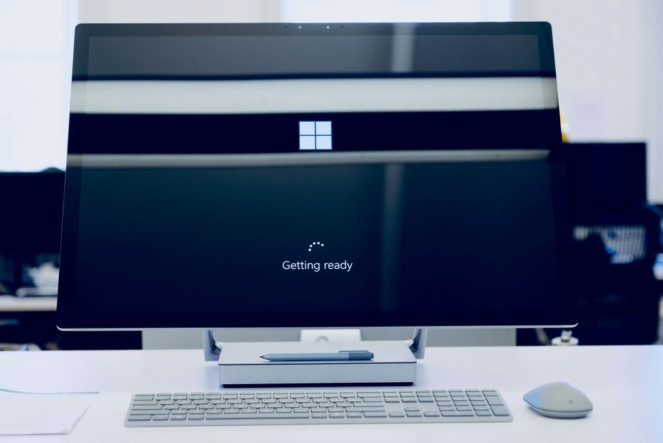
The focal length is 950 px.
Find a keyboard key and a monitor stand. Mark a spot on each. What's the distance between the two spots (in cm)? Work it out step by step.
Keyboard key: at (365, 409), depth ≈ 105.6 cm
Monitor stand: at (316, 371), depth ≈ 115.7 cm
Gap across the image ≈ 6.3 cm
Depth gap = 115.7 - 105.6 = 10.1 cm
Straight-line distance = √(gap across the image² + depth gap²) = √(6.3² + 10.1²) = 11.9 cm
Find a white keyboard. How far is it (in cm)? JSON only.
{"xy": [316, 408], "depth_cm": 106.1}
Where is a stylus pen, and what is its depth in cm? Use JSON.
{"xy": [318, 356], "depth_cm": 117.0}
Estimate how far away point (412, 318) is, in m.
1.173
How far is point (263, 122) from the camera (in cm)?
122.1
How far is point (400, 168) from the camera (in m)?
1.198
